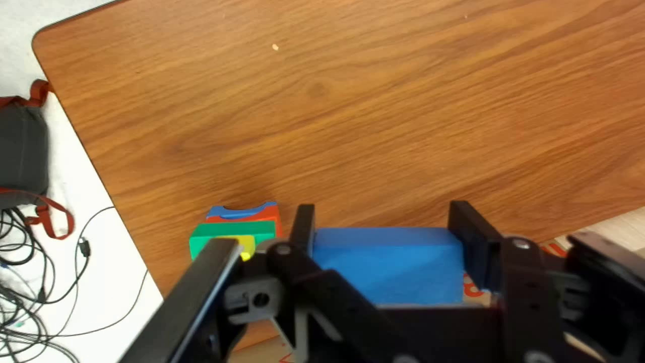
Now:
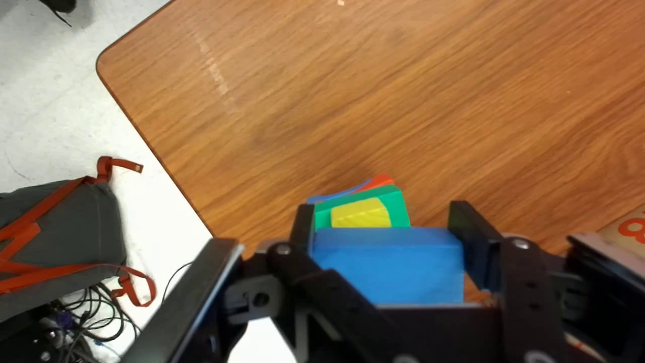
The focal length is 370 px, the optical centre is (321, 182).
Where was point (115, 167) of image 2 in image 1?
[50, 94]
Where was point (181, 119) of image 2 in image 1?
[109, 112]
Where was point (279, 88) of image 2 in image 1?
[205, 107]
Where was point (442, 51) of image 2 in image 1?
[352, 111]
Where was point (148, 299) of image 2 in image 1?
[64, 233]
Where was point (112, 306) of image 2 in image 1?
[24, 232]
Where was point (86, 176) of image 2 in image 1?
[17, 96]
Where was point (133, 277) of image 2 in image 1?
[52, 209]
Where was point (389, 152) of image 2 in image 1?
[290, 183]
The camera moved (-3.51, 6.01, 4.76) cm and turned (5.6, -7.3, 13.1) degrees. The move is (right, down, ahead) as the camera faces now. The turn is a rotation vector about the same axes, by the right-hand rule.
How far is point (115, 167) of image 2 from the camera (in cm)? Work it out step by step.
Match in image 1: (50, 94)
Lens distortion: small
Corrected for the turn = (50, 94) rotated by (-5.6, 7.3, -13.1) degrees = (111, 189)
Disparity in y = 189 - 167 = 22 px
Pixels from centre = 189 - 182 = 7 px
Depth = (focal length * move down - pixels from centre * move ahead) / disparity = (370 * 6.01 - 7 * 4.76) / 22 = (2223.7 - 33.32) / 22 = 2190.38 / 22 = 99.6 cm
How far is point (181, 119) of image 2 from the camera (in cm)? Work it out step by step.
Match in image 1: (109, 112)
Lens distortion: small
Corrected for the turn = (109, 112) rotated by (-5.6, 7.3, -13.1) degrees = (163, 193)
Disparity in y = 193 - 119 = 74 px
Pixels from centre = 193 - 182 = 11 px
Depth = (focal length * move down - pixels from centre * move ahead) / disparity = (370 * 6.01 - 11 * 4.76) / 74 = (2223.7 - 52.36) / 74 = 2171.34 / 74 = 29.3 cm
